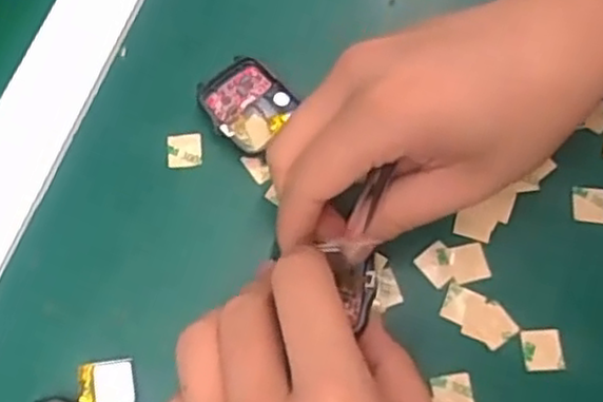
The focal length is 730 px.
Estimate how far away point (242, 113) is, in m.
0.325
